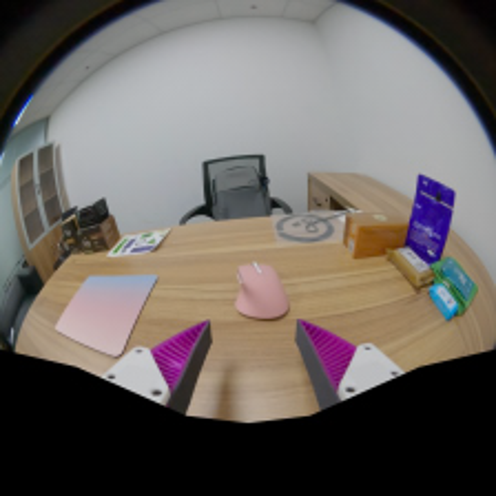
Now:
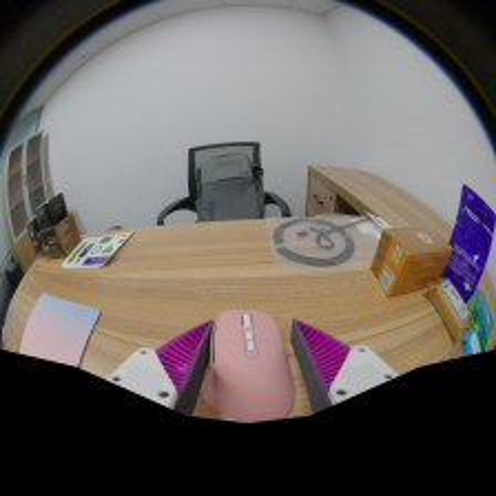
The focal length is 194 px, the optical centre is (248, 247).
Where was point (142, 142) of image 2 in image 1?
[158, 156]
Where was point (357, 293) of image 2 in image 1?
[331, 255]
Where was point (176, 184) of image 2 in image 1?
[190, 196]
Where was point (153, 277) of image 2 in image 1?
[196, 254]
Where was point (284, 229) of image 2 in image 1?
[284, 221]
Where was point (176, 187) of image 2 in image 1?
[190, 197]
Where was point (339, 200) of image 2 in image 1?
[332, 201]
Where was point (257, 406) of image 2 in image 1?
[267, 303]
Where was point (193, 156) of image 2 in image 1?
[207, 168]
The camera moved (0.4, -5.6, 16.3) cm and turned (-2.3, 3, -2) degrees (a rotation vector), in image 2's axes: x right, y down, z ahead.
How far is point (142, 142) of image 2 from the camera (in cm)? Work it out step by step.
Same point in image 1: (158, 156)
Lens distortion: too large to triangulate
Depth by eye ≈ 125.1 cm
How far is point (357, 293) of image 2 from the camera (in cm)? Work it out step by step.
Same point in image 1: (331, 255)
Lens distortion: too large to triangulate
Depth by eye ≈ 23.3 cm
